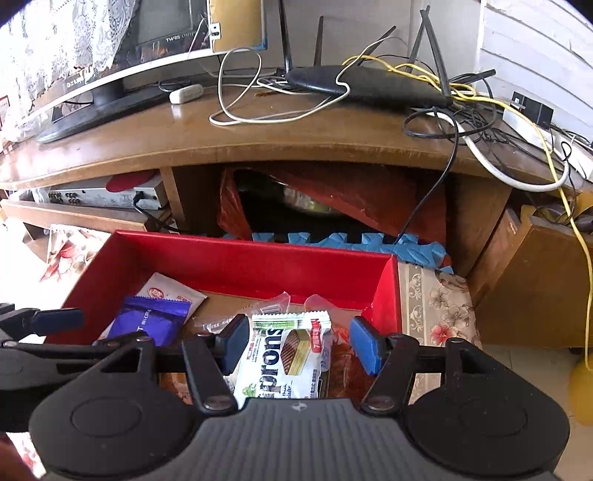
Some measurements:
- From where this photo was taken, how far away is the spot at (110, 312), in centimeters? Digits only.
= 23.8
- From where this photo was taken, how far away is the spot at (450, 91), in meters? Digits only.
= 0.295
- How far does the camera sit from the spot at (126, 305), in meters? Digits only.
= 0.221
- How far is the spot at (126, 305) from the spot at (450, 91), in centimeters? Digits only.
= 47.3
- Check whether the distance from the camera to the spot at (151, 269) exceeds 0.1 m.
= yep
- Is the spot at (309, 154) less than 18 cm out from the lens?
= nope
